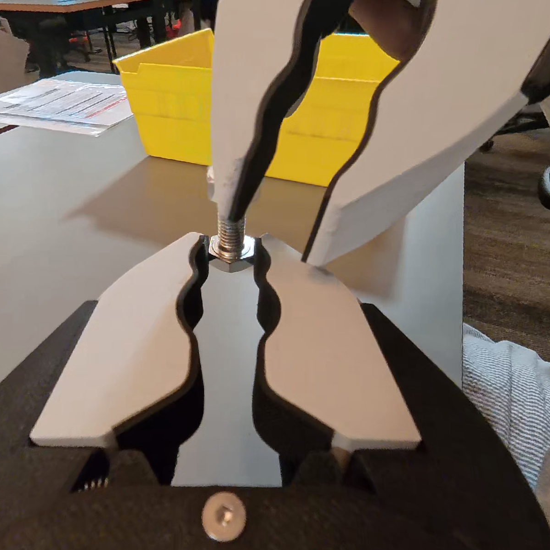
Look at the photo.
Is the separation between pixel (x=375, y=0) and the camera under 20 cm? yep
farther from camera: pixel (x=440, y=382) or pixel (x=75, y=1)? pixel (x=75, y=1)
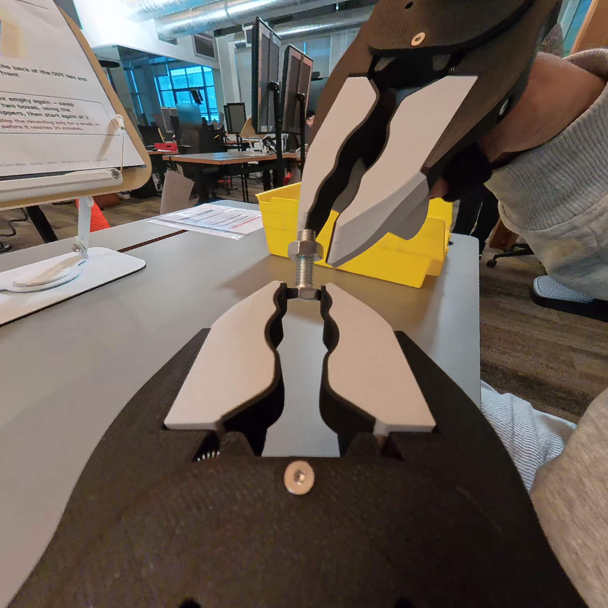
Is the separation between pixel (x=591, y=72) and the camera under 7 cm? nope
farther from camera: pixel (x=422, y=396) or pixel (x=320, y=108)? pixel (x=320, y=108)
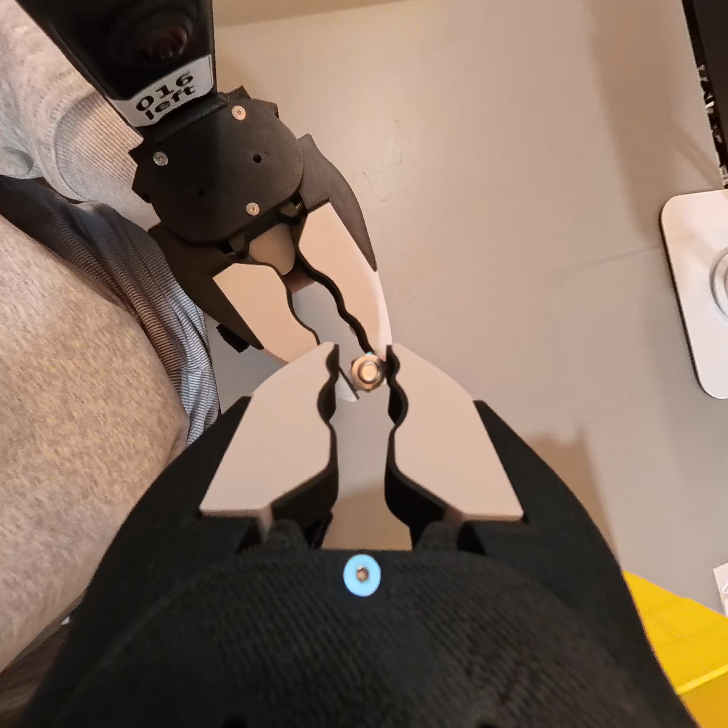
Is the separation between pixel (x=604, y=230) and the camera under 54 cm? yep
farther from camera: pixel (x=50, y=502) or pixel (x=189, y=198)? pixel (x=50, y=502)
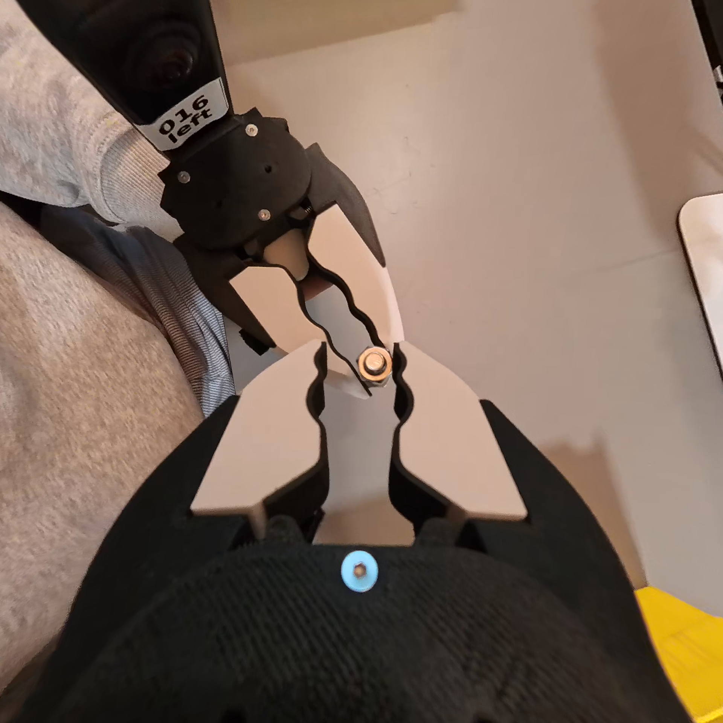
Is the separation between pixel (x=123, y=290) and the camera under 14 cm? nope
farther from camera: pixel (x=635, y=92) or pixel (x=437, y=311)? pixel (x=635, y=92)
